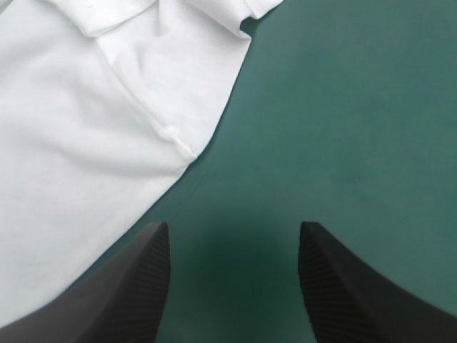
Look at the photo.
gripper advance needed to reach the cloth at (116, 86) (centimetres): 12
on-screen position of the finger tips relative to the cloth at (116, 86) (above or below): below
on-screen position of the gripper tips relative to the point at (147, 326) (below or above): above
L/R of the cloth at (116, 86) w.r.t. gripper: left
